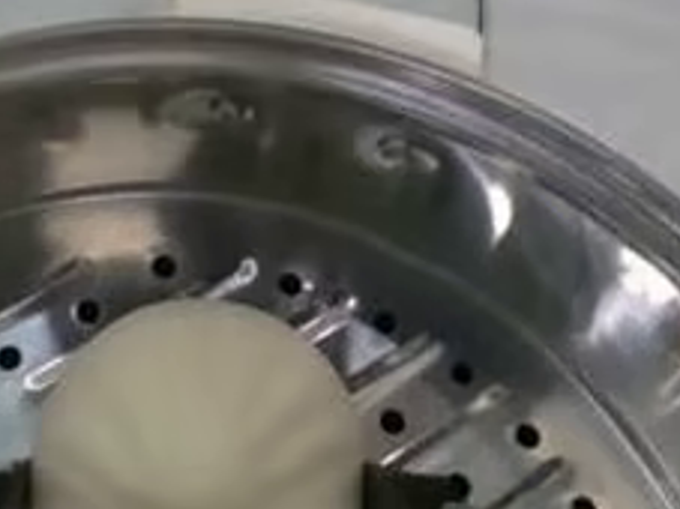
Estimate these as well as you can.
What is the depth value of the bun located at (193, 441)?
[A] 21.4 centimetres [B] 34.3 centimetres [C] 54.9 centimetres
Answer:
[A]
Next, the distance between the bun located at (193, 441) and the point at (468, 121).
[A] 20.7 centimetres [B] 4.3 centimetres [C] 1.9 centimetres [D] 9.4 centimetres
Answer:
[D]
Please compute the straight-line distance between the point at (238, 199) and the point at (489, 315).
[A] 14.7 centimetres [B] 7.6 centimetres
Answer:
[B]
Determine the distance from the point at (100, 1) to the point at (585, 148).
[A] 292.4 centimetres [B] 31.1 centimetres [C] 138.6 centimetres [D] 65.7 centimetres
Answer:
[B]
